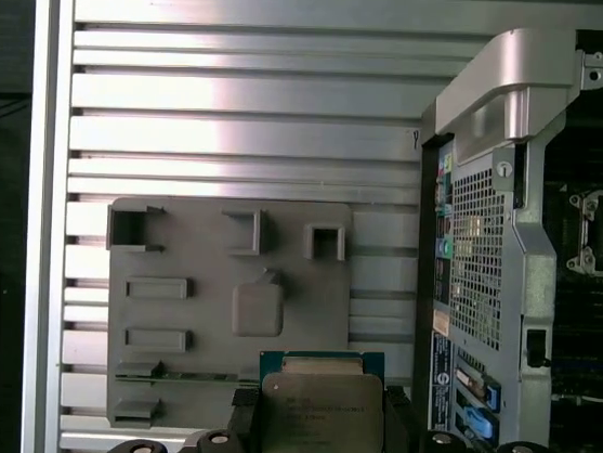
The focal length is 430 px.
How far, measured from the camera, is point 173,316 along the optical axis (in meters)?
0.385

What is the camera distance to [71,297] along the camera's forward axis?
39.4 cm

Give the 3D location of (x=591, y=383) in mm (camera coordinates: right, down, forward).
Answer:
(222, 120, 325)

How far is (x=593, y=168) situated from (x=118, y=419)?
46.5cm

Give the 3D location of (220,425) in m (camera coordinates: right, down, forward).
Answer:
(-0.074, 0.180, 0.382)

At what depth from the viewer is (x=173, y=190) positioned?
0.396m

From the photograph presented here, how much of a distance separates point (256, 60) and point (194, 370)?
0.289 meters

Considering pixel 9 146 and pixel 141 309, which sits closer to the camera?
pixel 141 309

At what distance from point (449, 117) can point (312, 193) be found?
0.451 ft

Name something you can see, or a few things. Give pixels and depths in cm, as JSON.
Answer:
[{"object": "cpu", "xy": [319, 429], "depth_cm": 14.8}]

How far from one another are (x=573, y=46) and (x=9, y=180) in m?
1.436

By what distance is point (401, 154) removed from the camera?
39.7 centimetres

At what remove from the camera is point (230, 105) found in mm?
398

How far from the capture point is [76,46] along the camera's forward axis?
400 millimetres

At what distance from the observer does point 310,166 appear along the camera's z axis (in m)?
0.397

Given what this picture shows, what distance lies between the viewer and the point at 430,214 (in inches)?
14.82

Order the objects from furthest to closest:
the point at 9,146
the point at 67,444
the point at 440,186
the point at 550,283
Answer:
the point at 9,146 → the point at 67,444 → the point at 440,186 → the point at 550,283

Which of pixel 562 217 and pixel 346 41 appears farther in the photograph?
pixel 346 41
